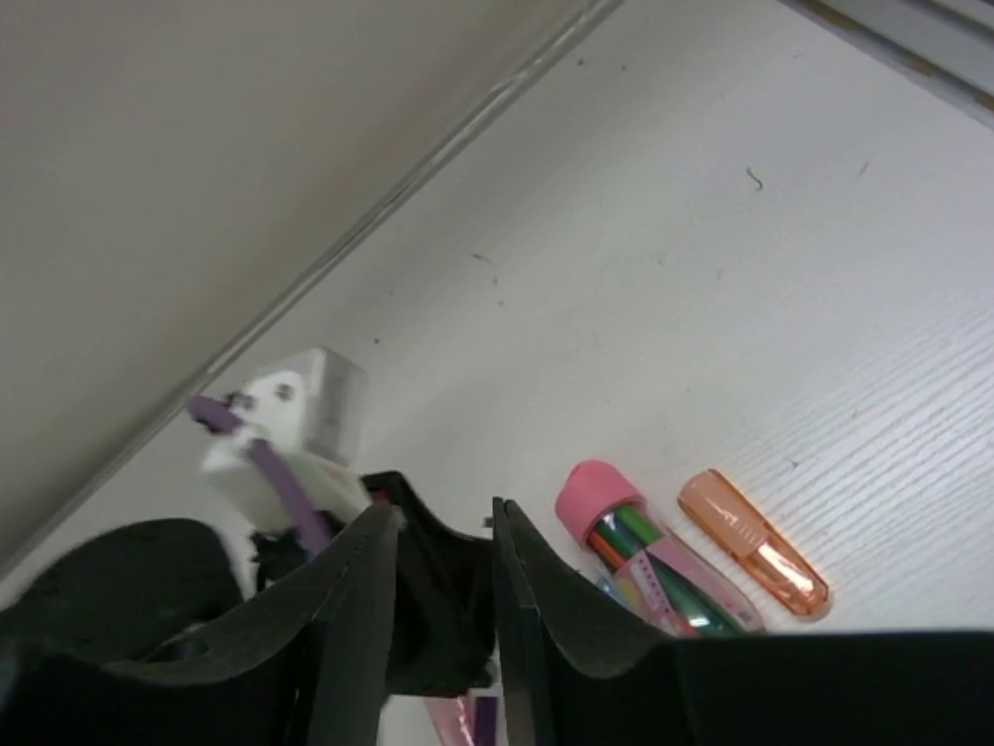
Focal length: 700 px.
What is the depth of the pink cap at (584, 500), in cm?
37.3
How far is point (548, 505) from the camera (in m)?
0.416
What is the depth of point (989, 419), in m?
0.303
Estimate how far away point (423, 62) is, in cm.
57.1
